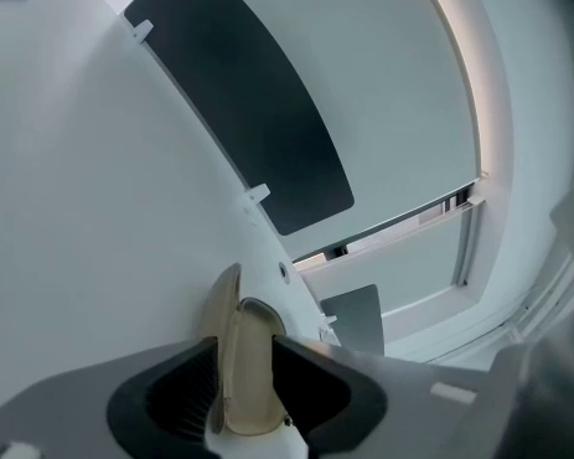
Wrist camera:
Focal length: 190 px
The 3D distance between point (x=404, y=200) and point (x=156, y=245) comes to 34.0 in.
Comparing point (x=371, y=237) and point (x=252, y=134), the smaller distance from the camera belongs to point (x=252, y=134).
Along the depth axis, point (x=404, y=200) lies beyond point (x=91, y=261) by 25.7 in.
